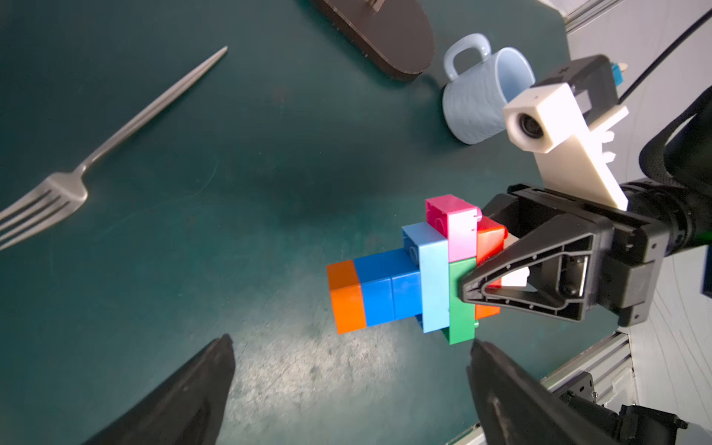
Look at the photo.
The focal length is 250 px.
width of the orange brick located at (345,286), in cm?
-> 2.0 cm
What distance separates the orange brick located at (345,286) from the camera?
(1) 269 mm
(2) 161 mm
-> 2
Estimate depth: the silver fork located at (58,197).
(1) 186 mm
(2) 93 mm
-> 1
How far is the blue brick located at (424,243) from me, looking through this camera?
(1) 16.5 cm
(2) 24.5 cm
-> 1
